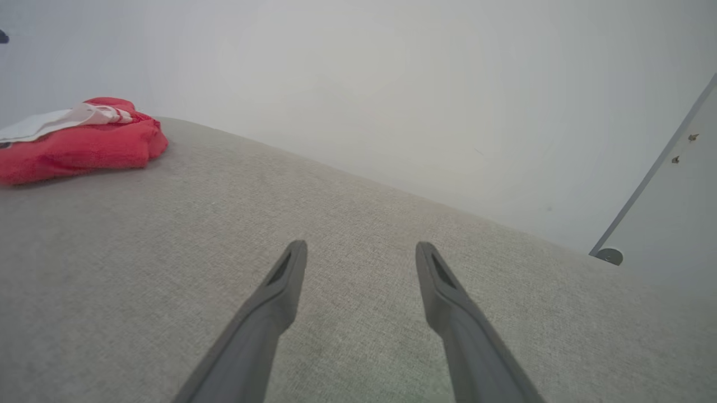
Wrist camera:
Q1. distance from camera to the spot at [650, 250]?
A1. ~48 cm

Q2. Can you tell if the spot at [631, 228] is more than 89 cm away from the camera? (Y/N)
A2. N

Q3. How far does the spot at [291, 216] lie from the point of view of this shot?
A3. ~25 cm

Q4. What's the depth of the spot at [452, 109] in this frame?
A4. ~48 cm

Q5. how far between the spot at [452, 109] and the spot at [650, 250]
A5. ~45 cm

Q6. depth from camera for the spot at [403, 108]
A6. ~52 cm

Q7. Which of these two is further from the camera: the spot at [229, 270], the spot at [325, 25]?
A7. the spot at [325, 25]

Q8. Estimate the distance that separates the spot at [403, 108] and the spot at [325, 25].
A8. ~22 cm

